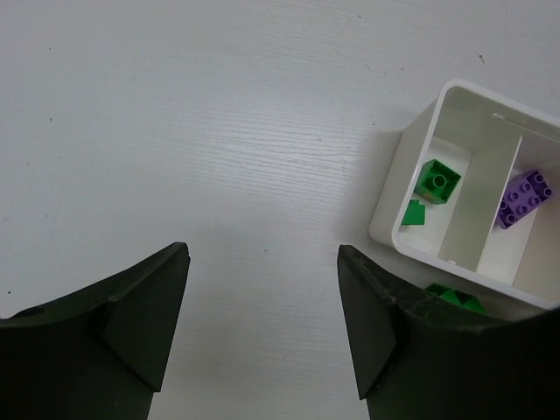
How far is the green square brick near 436,184 in front of your fingers, counting only the direction they point? Say it as you would aloud.
Answer:
Sixteen centimetres
How far across, left or right, is the plain purple brick near 528,190 from the jaws? Say it as you would aloud.
Answer:
Right by twenty-six centimetres
Right or left: which way to slide the gripper toward the green square brick near 436,184?
Answer:
Right
